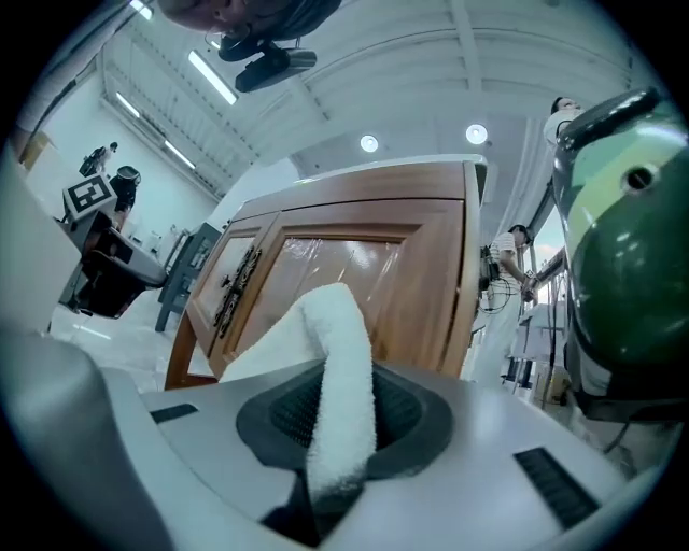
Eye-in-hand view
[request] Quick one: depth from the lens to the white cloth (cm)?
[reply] 9.9 cm
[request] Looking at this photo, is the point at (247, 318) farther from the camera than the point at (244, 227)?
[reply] nope
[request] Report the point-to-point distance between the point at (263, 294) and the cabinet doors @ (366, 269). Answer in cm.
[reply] 14.2 cm
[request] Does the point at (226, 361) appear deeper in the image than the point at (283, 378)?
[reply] yep
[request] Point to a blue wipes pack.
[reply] I can't answer that: there isn't a blue wipes pack in the photo.
